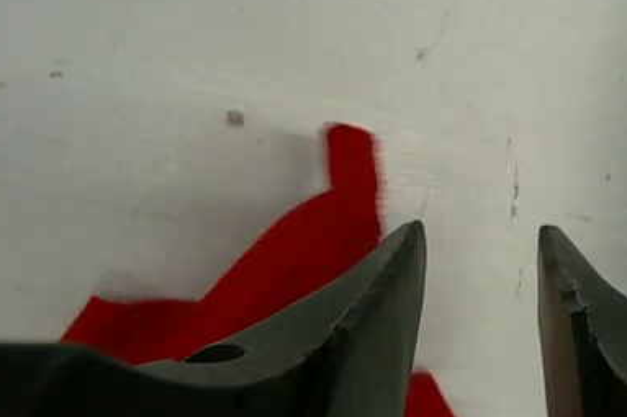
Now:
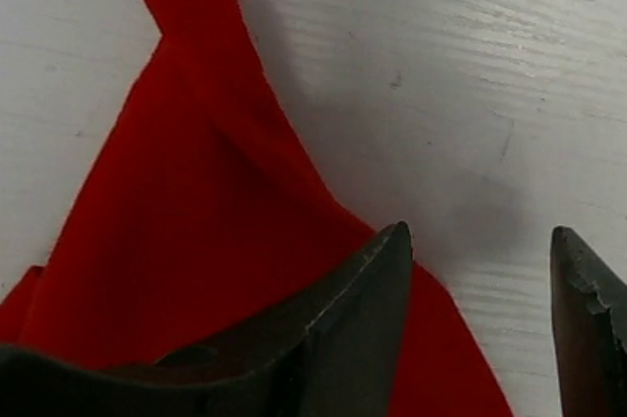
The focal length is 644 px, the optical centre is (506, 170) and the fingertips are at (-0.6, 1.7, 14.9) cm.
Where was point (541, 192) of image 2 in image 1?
[449, 236]
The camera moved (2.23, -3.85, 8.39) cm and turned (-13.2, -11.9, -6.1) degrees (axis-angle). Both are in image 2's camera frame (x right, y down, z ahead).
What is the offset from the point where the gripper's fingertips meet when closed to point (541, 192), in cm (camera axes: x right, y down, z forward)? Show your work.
In image 1: (449, 236)
Lens distortion: small
Corrected for the turn = (449, 236) rotated by (13.2, 11.9, 6.1) degrees = (585, 87)
Parallax in y = 87 − 192 = -105 px
Pixels from centre = 87 − 170 = -83 px
Depth = (focal length × move down − pixels from centre × move ahead) / parallax = (644 × (-3.85) − (-83) × 8.39) / (-105) = (-2479.4 − (-696.37)) / (-105) = -1783.03 / (-105) = 17.0 cm
Right of the camera = (x − centre x) × depth / focal length = (541 − 506) × 17.0 / 644 = 0.9 cm
Down from the camera = (y − centre y) × depth / focal length = (192 − 170) × 17.0 / 644 = 0.6 cm
Offset = (right, down, depth) − fingertips = (0.9, 0.6, 17.0) − (-0.6, 1.7, 14.9) = (1.5, -1.1, 2.1) cm
Between the fingers? no
